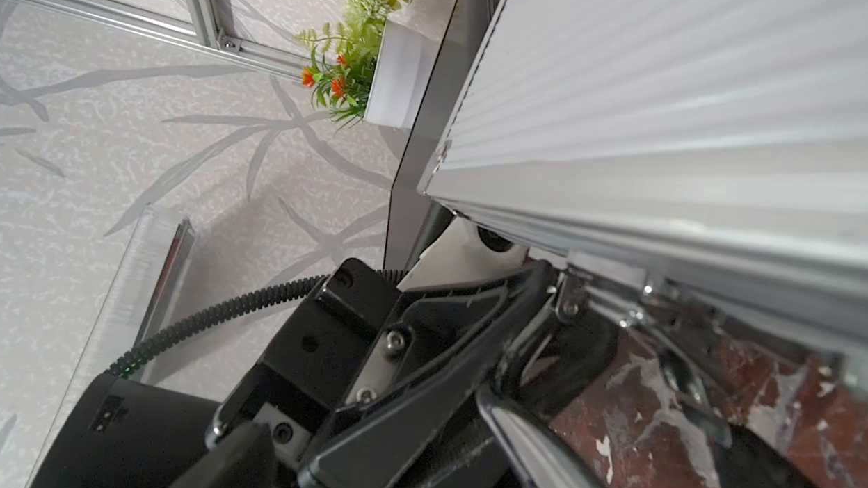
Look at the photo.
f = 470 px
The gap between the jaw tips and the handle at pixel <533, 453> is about 0.3 in.
